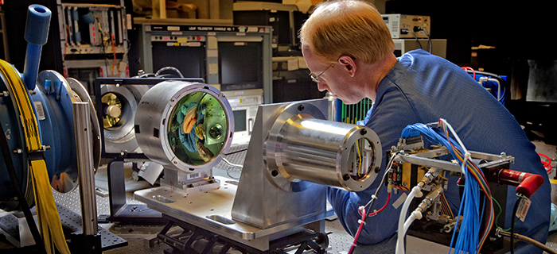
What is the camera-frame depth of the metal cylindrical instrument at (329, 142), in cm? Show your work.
Edge pixels: (263, 147), (381, 147)
Actual size parallel to the image plane ≈ 28.2 cm
Size in the image = 381 − 263 = 118 px
Focal length ≈ 460 px
Distance from the camera = focal length × actual size ÷ size in the image = 460 × 28.2 ÷ 118 = 109.9 cm
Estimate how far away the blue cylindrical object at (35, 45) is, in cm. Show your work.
Edge pixels: (40, 4), (28, 89)
Actual size parallel to the image plane ≈ 28.2 cm
Size in the image = √((40 − 28)² + (89 − 4)²) = 86 px
Distance from the camera = focal length × actual size ÷ size in the image = 460 × 28.2 ÷ 86 = 150.8 cm
